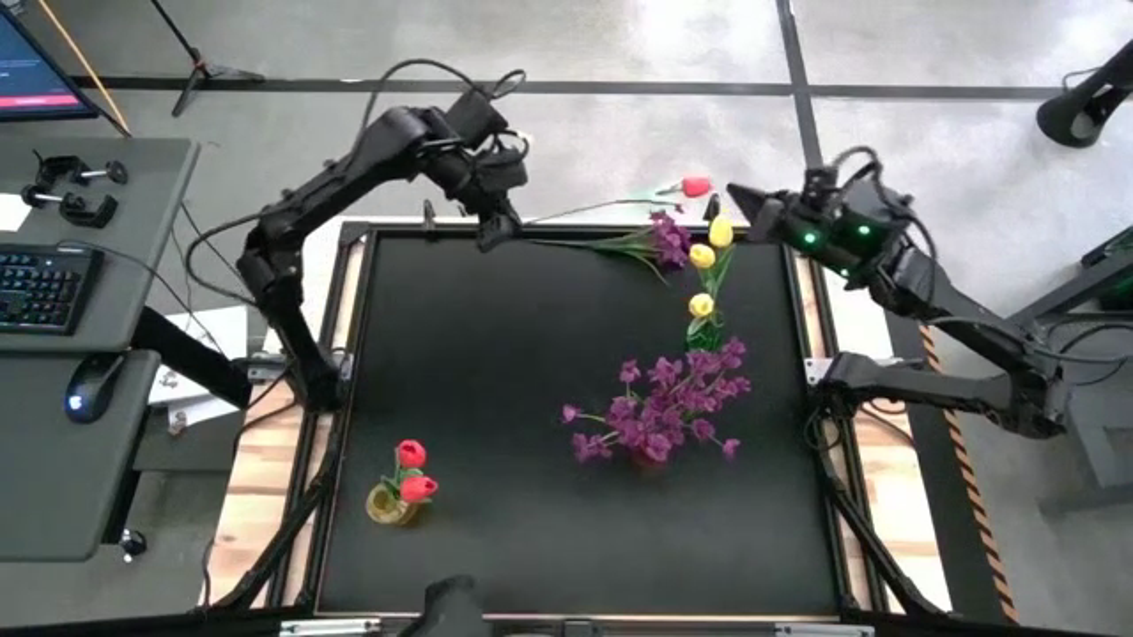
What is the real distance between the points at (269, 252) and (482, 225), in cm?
27.5
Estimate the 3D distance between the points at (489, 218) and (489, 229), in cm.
1.9
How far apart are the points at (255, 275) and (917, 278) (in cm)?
80.4
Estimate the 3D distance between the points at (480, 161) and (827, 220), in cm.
47.2
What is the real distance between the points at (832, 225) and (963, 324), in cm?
19.0
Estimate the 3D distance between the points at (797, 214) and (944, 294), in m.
0.194
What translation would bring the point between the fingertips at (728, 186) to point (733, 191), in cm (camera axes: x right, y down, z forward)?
0.4, 1.0, -1.0
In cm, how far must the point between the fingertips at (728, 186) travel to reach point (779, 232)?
10.3
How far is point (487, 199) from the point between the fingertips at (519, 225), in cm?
10.5
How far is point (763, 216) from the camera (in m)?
0.682
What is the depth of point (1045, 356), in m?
0.657
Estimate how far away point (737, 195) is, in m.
0.778
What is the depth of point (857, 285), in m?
0.729
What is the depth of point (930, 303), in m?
0.664
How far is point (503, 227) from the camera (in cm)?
77.9
